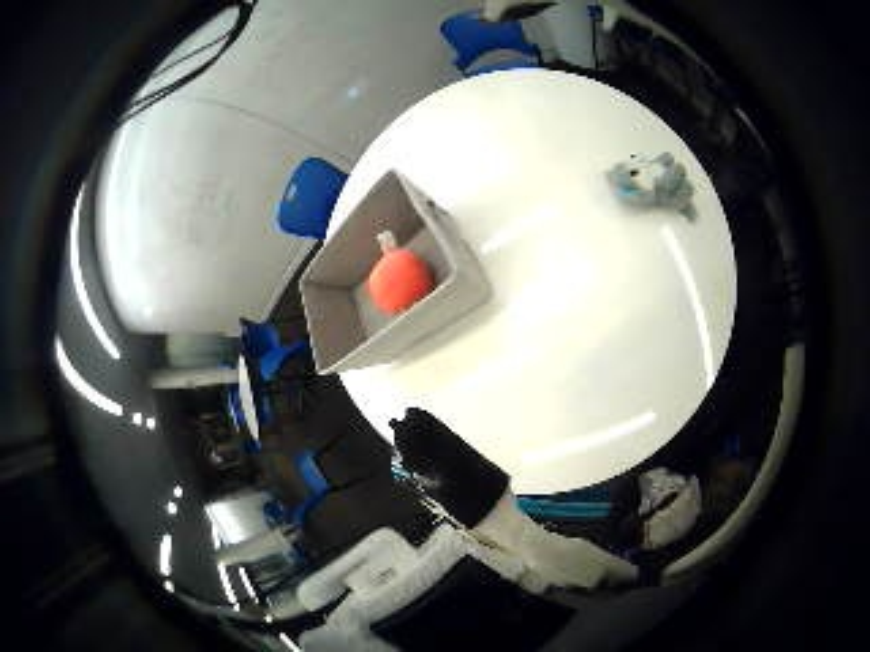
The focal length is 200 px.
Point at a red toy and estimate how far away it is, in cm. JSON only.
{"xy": [401, 278], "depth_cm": 34.4}
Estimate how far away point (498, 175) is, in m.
0.343
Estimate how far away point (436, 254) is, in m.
0.402
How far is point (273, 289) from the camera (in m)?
2.712
